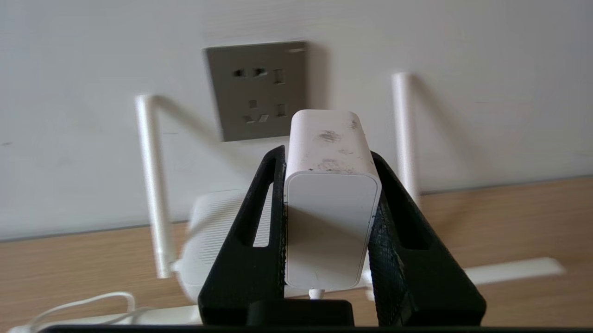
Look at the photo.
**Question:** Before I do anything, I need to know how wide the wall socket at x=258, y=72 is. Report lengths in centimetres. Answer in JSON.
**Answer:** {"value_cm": 8.4}

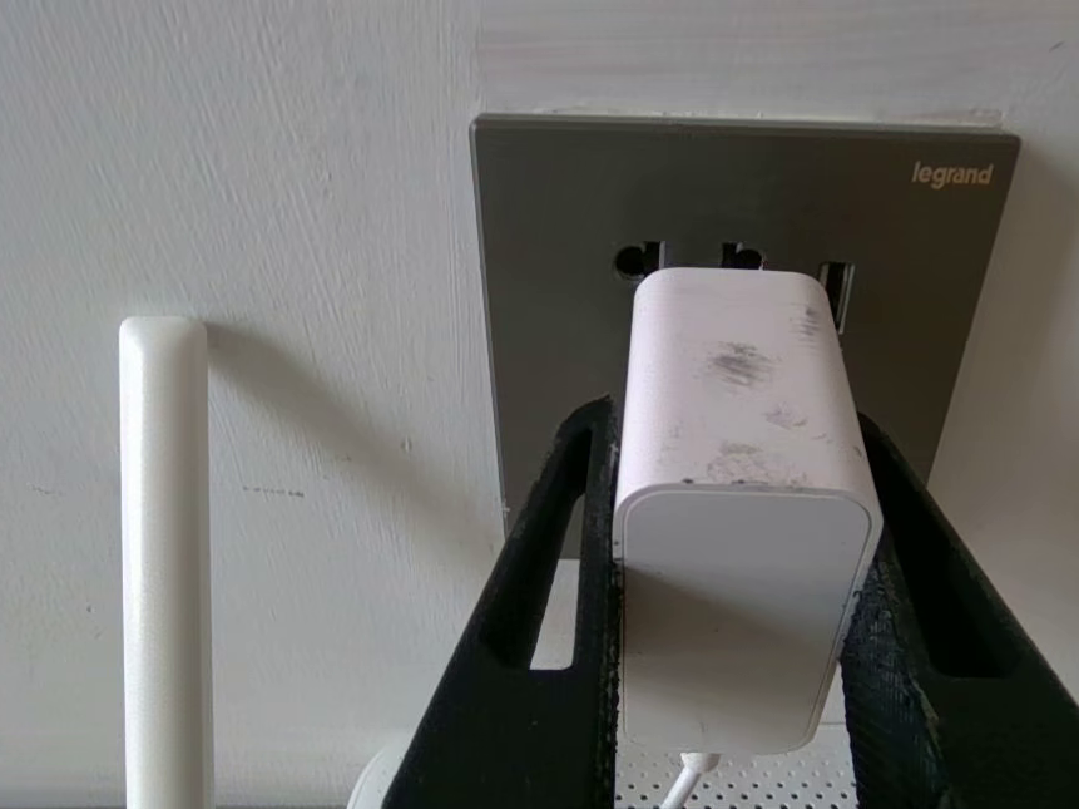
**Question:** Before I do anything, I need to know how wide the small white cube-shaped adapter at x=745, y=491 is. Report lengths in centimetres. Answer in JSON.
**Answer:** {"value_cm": 3.1}

